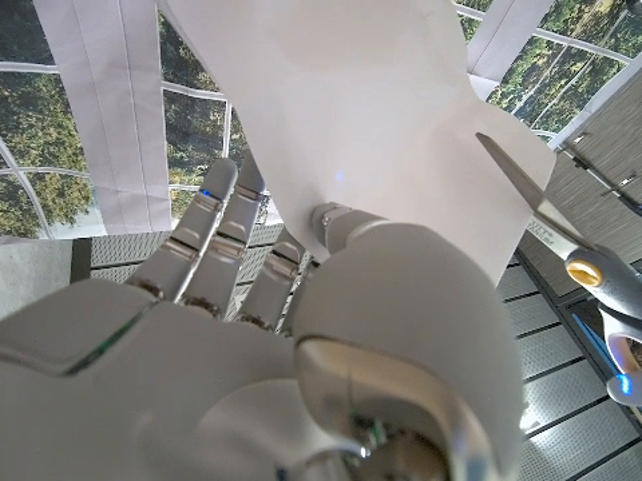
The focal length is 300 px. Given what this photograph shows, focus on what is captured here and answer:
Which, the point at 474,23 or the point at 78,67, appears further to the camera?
the point at 474,23

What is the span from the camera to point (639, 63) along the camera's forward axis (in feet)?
2.843

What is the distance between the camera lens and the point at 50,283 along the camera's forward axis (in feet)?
3.480

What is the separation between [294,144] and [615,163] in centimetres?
215.7

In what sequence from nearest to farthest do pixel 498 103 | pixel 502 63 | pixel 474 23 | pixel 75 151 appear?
pixel 75 151 < pixel 474 23 < pixel 502 63 < pixel 498 103

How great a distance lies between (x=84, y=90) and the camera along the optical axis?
47.2 centimetres

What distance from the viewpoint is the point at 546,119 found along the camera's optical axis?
910mm

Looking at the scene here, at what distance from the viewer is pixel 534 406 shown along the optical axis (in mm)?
1613

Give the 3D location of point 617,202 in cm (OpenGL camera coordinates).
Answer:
(149.9, 17.5, -169.3)

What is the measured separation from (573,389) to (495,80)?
175.3cm

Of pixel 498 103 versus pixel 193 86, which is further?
pixel 498 103

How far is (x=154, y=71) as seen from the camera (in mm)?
482

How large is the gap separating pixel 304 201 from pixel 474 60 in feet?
2.268

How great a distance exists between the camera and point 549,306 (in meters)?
2.008

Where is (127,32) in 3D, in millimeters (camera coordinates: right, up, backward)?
(-297, 294, -437)

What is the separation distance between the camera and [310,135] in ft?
0.475

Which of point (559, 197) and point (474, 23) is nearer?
point (474, 23)

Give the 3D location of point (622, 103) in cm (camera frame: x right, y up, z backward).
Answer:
(144.2, 60.8, -161.8)

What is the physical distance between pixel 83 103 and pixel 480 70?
0.786 metres

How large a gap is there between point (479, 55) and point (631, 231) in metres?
1.615

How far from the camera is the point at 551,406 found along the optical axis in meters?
1.639

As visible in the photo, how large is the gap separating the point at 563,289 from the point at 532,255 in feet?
0.797

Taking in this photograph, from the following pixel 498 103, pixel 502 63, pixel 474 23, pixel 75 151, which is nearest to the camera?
pixel 75 151
